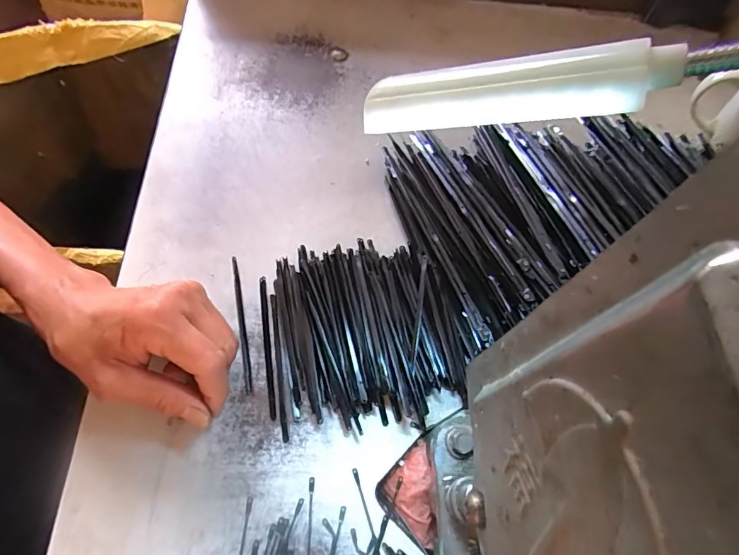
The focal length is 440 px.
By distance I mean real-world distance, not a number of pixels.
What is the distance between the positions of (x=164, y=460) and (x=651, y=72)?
0.30 meters

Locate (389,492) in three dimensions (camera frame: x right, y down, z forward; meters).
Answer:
(0.013, 0.137, 0.281)

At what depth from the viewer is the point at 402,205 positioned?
1.157ft

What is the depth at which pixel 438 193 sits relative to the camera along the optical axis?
1.131 feet

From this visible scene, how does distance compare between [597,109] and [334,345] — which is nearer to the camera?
[597,109]

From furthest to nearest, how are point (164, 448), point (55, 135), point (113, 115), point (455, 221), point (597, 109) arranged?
point (113, 115) > point (55, 135) > point (455, 221) > point (164, 448) > point (597, 109)

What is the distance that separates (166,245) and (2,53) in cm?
37.4

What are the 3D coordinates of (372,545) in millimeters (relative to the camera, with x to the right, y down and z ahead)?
(2, 157, 258)

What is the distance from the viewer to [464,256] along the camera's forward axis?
1.077 feet

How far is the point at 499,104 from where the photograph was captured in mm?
126

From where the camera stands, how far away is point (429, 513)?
0.27 meters

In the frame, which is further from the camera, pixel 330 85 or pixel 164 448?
pixel 330 85

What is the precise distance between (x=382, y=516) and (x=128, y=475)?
0.504ft

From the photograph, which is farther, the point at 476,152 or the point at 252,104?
the point at 252,104

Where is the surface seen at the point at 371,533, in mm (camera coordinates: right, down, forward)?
(1, 152, 261)

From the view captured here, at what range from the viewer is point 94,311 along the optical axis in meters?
0.24

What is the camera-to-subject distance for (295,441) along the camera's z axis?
10.98 inches

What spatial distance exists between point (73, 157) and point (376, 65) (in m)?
0.57

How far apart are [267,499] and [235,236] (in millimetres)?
185

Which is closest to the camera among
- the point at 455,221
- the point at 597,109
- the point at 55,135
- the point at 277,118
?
the point at 597,109

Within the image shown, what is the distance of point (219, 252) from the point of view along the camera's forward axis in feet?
1.08

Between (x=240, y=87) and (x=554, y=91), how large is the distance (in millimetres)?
355

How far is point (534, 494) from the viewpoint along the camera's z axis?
0.10 metres
